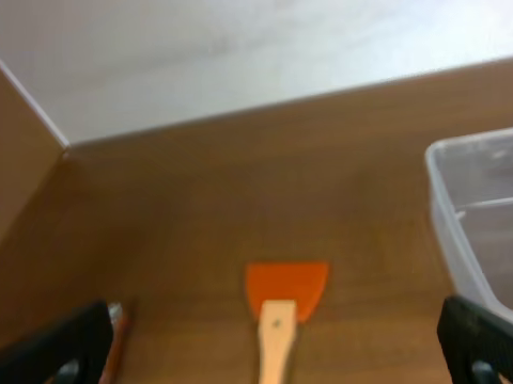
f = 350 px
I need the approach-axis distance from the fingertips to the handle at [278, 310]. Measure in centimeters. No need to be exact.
About 19 centimeters, forward only.
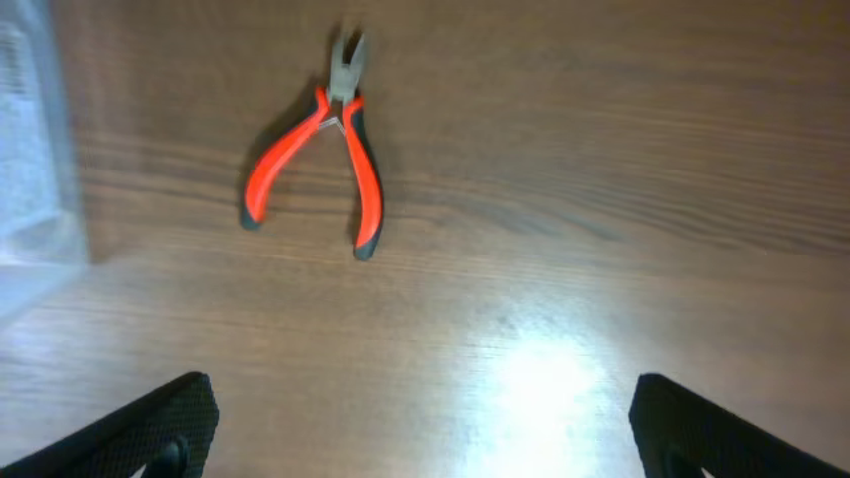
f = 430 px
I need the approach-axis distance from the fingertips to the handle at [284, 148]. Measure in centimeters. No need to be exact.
About 14 centimeters, forward only.
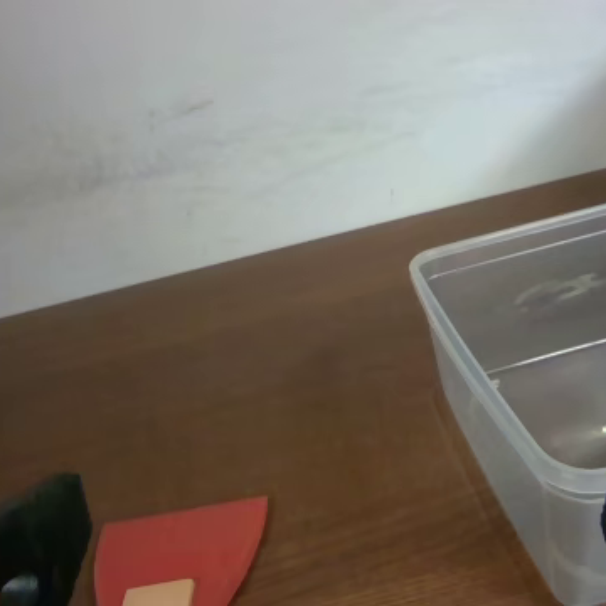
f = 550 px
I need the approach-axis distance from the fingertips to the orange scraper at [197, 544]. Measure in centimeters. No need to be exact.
About 13 centimeters, forward only.
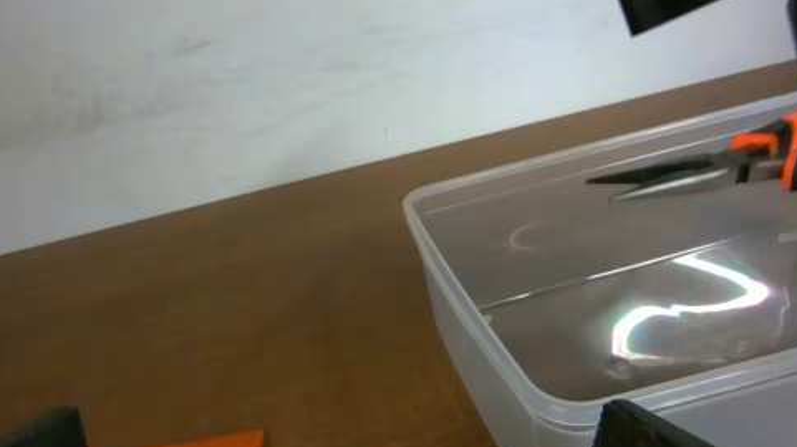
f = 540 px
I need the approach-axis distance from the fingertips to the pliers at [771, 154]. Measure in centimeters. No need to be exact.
About 16 centimeters, forward only.
